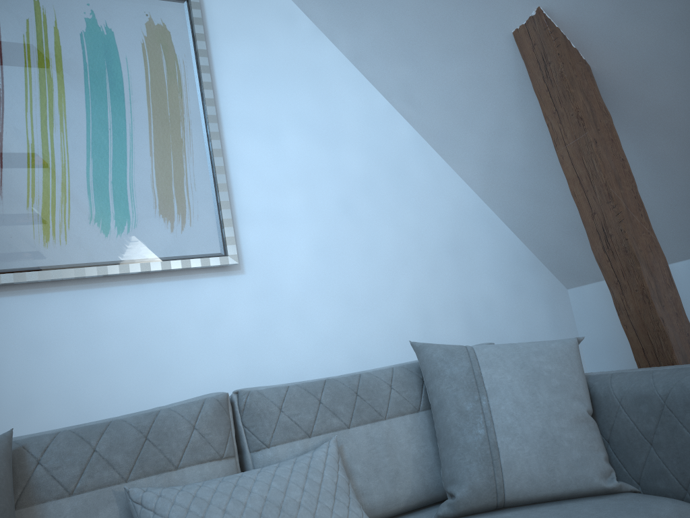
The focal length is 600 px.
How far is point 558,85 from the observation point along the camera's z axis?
210cm

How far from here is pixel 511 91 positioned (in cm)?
241

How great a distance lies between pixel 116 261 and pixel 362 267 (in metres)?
1.00

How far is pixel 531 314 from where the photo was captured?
294 centimetres

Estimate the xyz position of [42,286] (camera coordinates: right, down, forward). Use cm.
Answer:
(-102, 9, 201)

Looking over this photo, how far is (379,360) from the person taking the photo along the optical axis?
2.51 meters

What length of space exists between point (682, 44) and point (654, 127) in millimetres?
335

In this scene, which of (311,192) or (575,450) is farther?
(311,192)

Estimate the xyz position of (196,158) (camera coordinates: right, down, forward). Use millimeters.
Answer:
(-579, -393, 2329)

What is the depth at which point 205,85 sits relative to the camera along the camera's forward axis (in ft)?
7.92

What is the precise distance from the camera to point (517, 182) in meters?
2.75

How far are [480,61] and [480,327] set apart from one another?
1.18 meters

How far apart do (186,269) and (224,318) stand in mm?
229

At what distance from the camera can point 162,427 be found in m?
1.48

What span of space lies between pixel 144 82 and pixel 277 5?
0.77 m

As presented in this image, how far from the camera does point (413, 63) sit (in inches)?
102

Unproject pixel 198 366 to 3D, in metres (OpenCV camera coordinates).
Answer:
(-0.53, 0.39, 2.18)

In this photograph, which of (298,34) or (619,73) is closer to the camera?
(619,73)

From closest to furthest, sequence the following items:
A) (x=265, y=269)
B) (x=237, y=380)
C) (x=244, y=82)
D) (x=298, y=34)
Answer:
1. (x=237, y=380)
2. (x=265, y=269)
3. (x=244, y=82)
4. (x=298, y=34)

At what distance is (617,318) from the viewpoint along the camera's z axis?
284 cm

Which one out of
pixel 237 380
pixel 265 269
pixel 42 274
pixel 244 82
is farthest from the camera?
pixel 244 82

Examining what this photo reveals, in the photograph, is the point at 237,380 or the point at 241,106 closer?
the point at 237,380

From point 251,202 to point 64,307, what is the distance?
2.62ft
